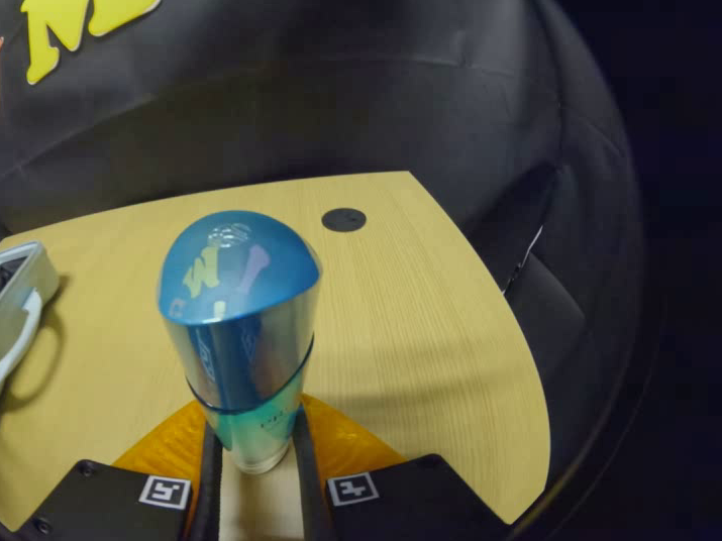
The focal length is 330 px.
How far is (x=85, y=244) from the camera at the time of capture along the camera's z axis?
1.126 feet

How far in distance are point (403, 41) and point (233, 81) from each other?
247 millimetres

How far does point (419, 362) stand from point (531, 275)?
584mm

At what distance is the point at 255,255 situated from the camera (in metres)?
0.064

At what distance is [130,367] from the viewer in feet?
0.650

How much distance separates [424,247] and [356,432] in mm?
242

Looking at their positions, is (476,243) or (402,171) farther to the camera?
(476,243)

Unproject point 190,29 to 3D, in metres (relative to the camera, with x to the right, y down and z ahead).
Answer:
(-0.194, -0.376, 0.271)

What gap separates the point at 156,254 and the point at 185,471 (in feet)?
1.068

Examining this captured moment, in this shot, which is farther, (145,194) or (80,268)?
(145,194)

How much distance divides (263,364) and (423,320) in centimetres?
19.8

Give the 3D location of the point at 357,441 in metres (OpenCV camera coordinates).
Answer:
(0.004, 0.073, 0.107)

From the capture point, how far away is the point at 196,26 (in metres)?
0.270

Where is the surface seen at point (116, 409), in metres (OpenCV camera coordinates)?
(-0.168, 0.125, 0.166)

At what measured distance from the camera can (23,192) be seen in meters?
0.355

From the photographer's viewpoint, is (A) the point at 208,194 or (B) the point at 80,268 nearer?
(B) the point at 80,268

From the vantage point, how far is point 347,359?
0.222 meters

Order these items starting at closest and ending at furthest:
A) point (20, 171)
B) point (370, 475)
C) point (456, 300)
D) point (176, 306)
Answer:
point (176, 306) → point (370, 475) → point (456, 300) → point (20, 171)

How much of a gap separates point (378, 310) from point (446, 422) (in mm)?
117

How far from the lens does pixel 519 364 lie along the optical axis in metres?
0.215

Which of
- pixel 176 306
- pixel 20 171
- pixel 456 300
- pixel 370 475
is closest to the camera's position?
pixel 176 306

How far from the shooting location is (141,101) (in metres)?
0.332

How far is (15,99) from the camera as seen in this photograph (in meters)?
0.228
